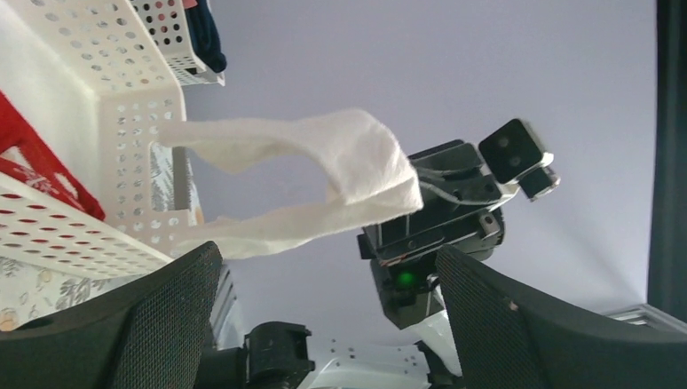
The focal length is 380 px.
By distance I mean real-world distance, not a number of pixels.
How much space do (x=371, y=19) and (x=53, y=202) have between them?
2.270 ft

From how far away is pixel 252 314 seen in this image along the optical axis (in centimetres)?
81.6

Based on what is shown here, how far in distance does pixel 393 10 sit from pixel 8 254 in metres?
0.72

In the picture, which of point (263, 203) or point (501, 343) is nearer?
point (501, 343)

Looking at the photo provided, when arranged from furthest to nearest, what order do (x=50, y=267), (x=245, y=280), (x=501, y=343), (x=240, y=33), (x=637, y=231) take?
(x=637, y=231)
(x=245, y=280)
(x=240, y=33)
(x=50, y=267)
(x=501, y=343)

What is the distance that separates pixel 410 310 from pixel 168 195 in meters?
0.27

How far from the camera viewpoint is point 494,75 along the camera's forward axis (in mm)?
782

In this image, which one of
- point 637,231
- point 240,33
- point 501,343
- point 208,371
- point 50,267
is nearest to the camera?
point 501,343

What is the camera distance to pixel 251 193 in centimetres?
77.2

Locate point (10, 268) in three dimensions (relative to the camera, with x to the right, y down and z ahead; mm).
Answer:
(-219, 49, 242)

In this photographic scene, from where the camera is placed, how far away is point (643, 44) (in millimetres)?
793

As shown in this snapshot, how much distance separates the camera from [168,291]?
3.95 inches

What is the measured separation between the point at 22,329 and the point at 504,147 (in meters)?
0.31

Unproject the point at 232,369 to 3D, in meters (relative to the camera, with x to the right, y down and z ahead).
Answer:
(-0.137, 0.216, 0.463)

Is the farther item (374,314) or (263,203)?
(374,314)

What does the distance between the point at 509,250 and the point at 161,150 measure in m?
0.74

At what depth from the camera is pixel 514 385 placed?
8.7 cm

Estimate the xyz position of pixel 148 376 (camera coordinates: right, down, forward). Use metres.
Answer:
(-0.047, 0.044, 0.089)

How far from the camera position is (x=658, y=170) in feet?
2.79

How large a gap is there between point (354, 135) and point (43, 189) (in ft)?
0.66

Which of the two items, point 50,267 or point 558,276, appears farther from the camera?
point 558,276

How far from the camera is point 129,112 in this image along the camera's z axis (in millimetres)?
393

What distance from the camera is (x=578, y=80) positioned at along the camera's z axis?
795 mm
